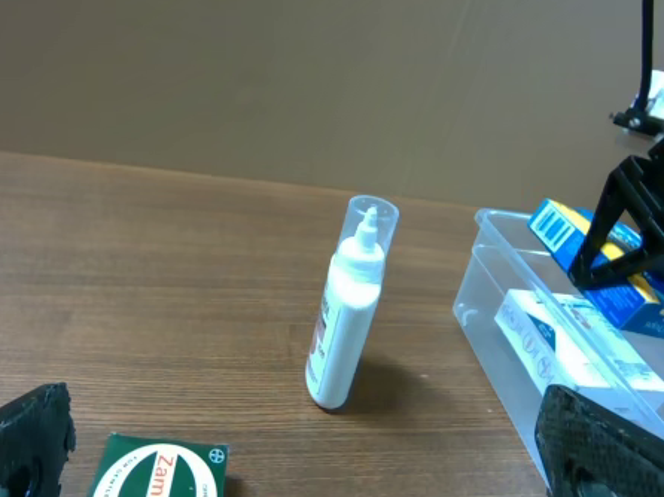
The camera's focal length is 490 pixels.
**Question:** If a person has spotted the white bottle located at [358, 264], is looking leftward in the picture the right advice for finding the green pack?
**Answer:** yes

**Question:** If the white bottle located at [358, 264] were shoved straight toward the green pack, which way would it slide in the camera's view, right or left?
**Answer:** left

